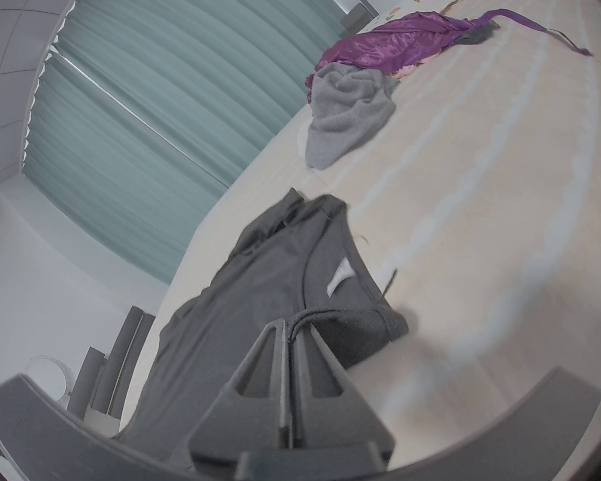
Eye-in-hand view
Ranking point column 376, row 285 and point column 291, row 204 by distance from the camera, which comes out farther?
Point column 291, row 204
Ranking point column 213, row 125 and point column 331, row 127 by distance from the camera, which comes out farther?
Point column 213, row 125
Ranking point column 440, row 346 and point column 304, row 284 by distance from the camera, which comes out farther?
Point column 304, row 284
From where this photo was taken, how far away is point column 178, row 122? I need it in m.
Approximately 1.164 m
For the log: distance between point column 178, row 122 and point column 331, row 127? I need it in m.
Approximately 1.524 m
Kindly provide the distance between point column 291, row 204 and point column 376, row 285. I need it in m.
Approximately 0.172 m
